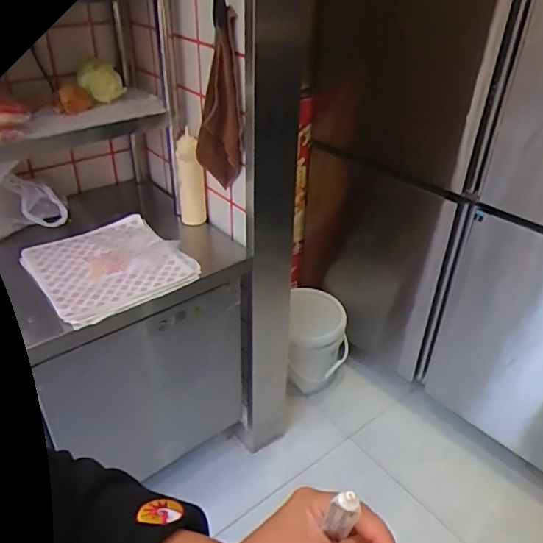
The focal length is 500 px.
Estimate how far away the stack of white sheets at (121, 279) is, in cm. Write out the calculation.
Edge pixels: (46, 297), (178, 241)
Physical span ≈ 34.4 cm
Span in pixels = √((178 − 46)² + (297 − 241)²) = 143 px
Distance = focal length × physical span ÷ span in pixels = 500 × 34.4 ÷ 143 = 120.3 cm
